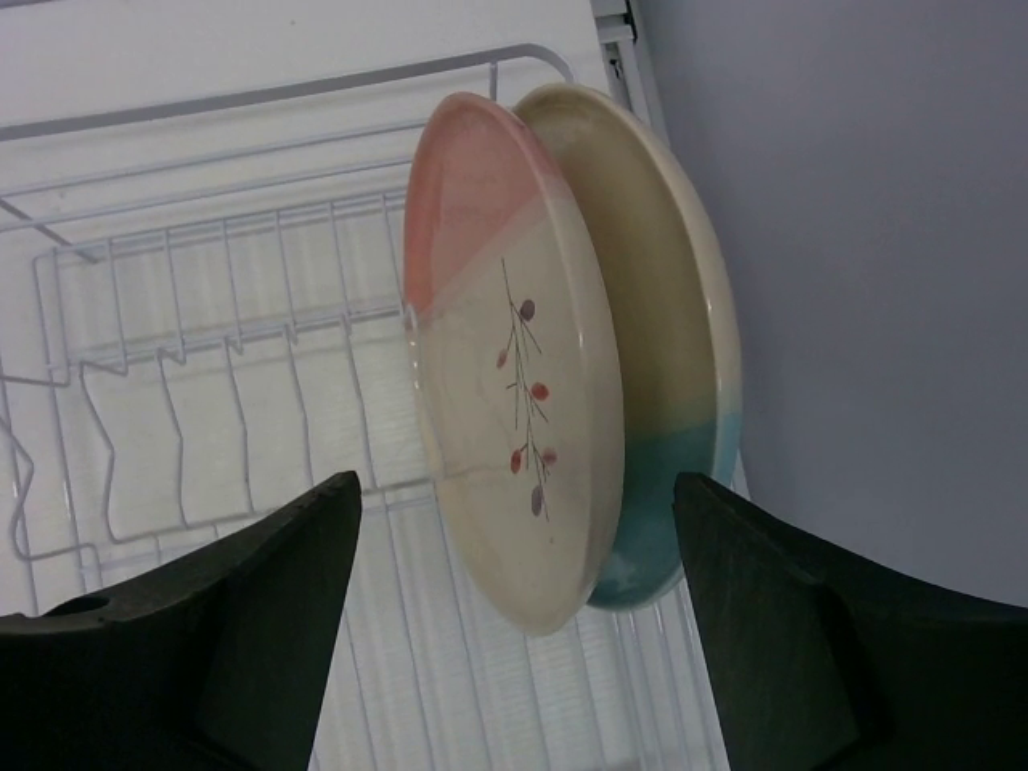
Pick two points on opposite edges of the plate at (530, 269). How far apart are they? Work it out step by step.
Real span ≈ 18.0 cm
Edge pixels: (475, 94), (555, 628)
Span in the image = sqrt((555 - 475)^2 + (628 - 94)^2) = 540 px
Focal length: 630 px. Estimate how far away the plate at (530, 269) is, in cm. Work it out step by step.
Distance from the camera = focal length * real span / span in the image = 630 * 18.0 / 540 = 21.0 cm
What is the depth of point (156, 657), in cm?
6.6
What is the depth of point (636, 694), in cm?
36.0
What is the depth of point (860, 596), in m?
0.074
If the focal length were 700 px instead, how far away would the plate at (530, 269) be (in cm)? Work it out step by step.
Distance from the camera = focal length * real span / span in the image = 700 * 18.0 / 540 = 23.3 cm
